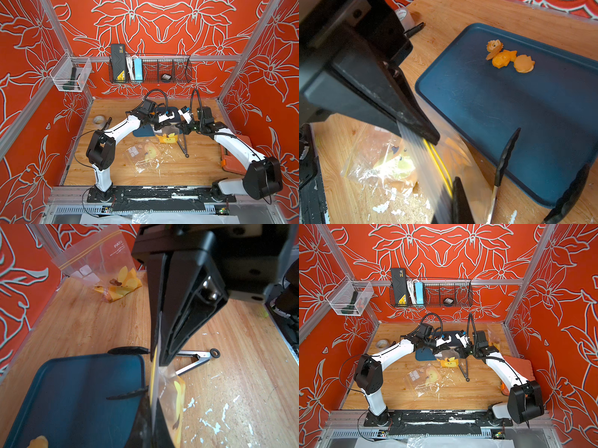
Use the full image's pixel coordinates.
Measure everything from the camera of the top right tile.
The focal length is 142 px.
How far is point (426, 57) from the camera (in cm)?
44.2
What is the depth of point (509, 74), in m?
0.328
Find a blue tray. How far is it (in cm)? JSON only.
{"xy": [539, 116], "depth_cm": 27.0}
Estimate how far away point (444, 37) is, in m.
0.461
